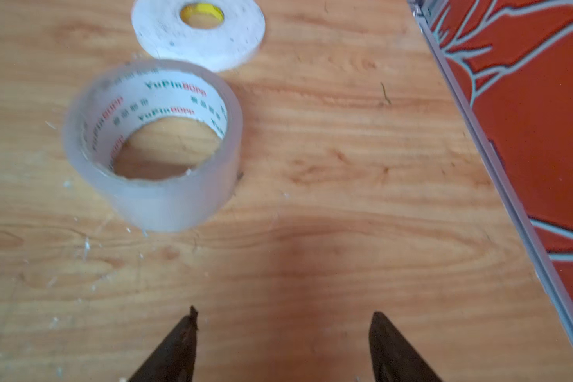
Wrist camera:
### Which direction along the image's vertical axis must the gripper shift to point at the white tape roll seen at column 198, row 23?
up

### How far apart sideways are the gripper tips and the white tape roll seen at column 198, row 23, and in what direction? Report lengths in millimeters. Roughly is fine.
left: 89

### how far ahead of the gripper tips is the white tape roll seen at column 198, row 23 along its axis
Report lengths in millimeters. Roughly is fine. Number only.
236

